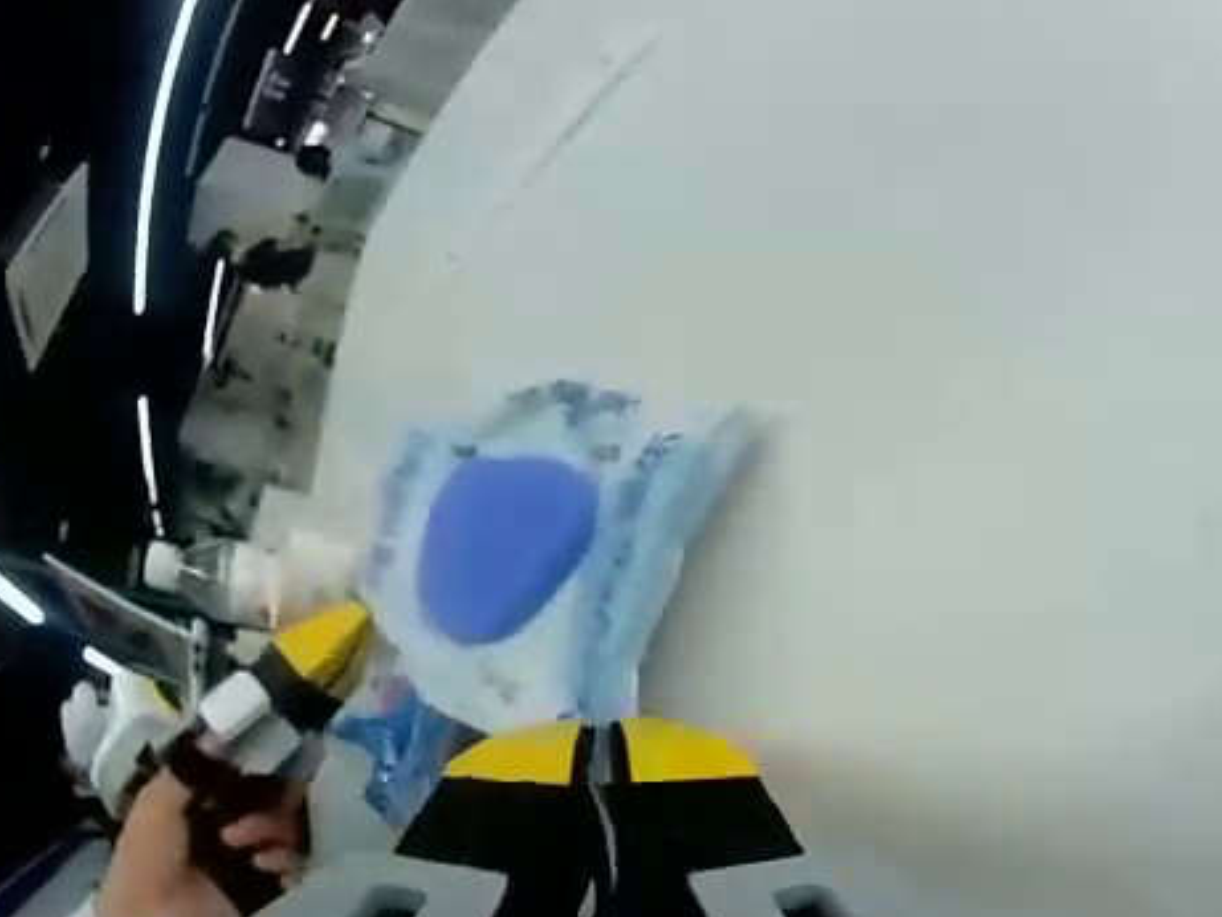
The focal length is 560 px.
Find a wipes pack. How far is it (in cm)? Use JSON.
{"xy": [536, 523], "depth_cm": 17.2}
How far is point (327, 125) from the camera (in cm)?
278.0
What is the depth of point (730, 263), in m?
0.169
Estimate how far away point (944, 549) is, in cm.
9.8
